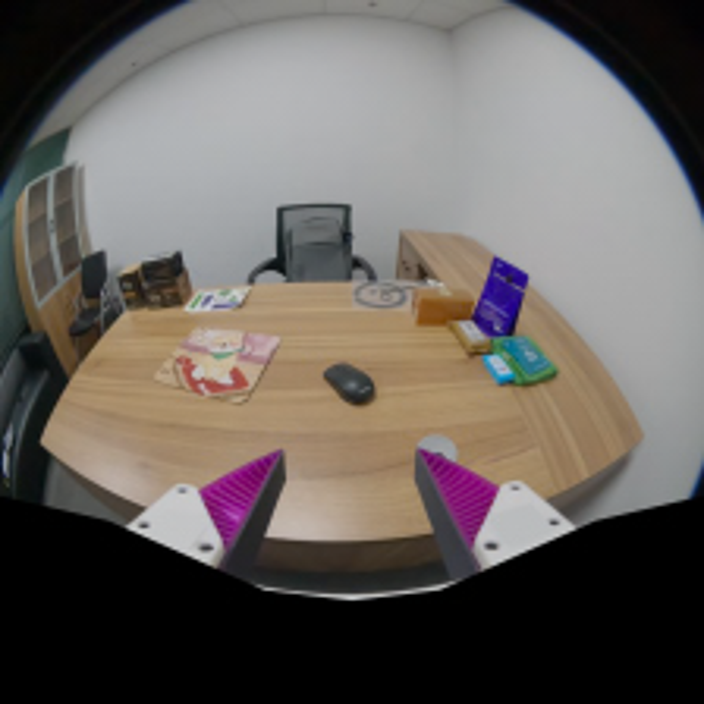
Q1. Q: distance between the greenish book at pixel (x=523, y=363) and the purple box at pixel (x=507, y=300)?
A1. ~6.5 inches

Q2. which one is more distant the black office chair at pixel (x=312, y=243) or the long wooden bench at pixel (x=378, y=435)
A2. the black office chair

Q3. I want to know how far the open picture book at pixel (x=221, y=366) is from point (x=513, y=454).
A3. ~23.5 inches

Q4. What's the length of the vector from the mouse at pixel (x=350, y=381) to the long wooden bench at pixel (x=378, y=435)?
A4. ~4.2 inches

Q5. Order the purple box at pixel (x=507, y=300) and the mouse at pixel (x=350, y=381) by distance to the camera: which is closest?
A5. the mouse

Q6. Which of point (x=513, y=454) and the greenish book at pixel (x=523, y=363) is at the greater distance from the camera?
A6. the greenish book at pixel (x=523, y=363)

Q7. From where this photo was taken, how far away is point (x=312, y=259)?
A7. ~52.3 inches

